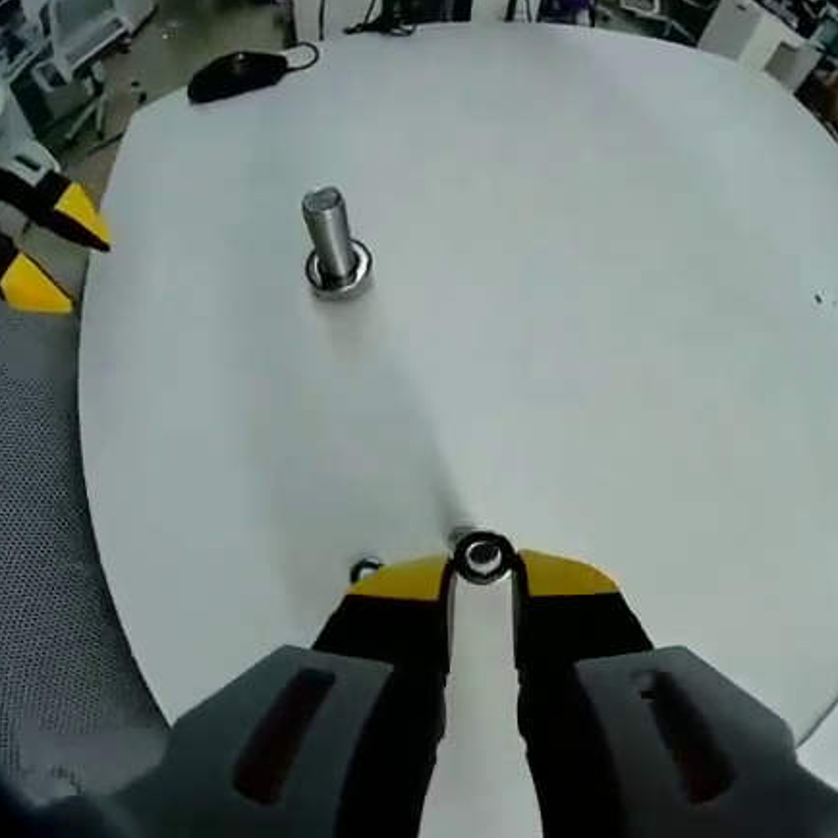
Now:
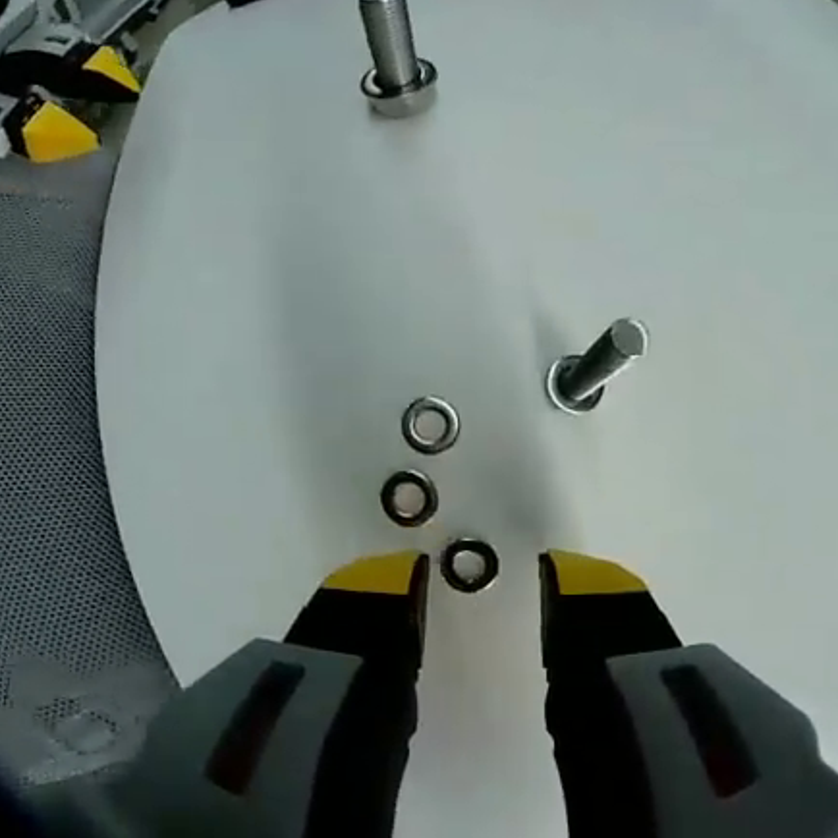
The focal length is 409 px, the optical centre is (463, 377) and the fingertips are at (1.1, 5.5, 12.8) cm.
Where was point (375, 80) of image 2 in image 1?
[318, 266]
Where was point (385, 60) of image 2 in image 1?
[327, 255]
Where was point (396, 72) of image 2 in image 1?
[337, 265]
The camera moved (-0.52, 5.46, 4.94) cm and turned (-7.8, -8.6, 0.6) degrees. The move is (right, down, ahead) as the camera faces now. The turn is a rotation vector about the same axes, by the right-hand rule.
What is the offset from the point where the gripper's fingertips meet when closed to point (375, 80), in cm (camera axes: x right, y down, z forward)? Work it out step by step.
In image 1: (318, 266)
Lens distortion: too large to triangulate
Depth ≈ 15.2 cm
Right of the camera ≈ -4.2 cm
Down from the camera ≈ -14.0 cm
From the fingertips = (right, down, depth) - fingertips = (-4.2, -14.0, 15.2) - (1.1, 5.5, 12.8) = (-5.3, -19.5, 2.4) cm
Would the fingertips close on that exact spot? no
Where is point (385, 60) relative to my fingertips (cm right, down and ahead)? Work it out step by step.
In image 1: (327, 255)
Lens distortion: too large to triangulate
Depth ≈ 13.8 cm
Right of the camera ≈ -3.5 cm
Down from the camera ≈ -14.0 cm
From the fingertips = (right, down, depth) - fingertips = (-3.5, -14.0, 13.8) - (1.1, 5.5, 12.8) = (-4.6, -19.5, 1.0) cm
Would the fingertips close on that exact spot? no
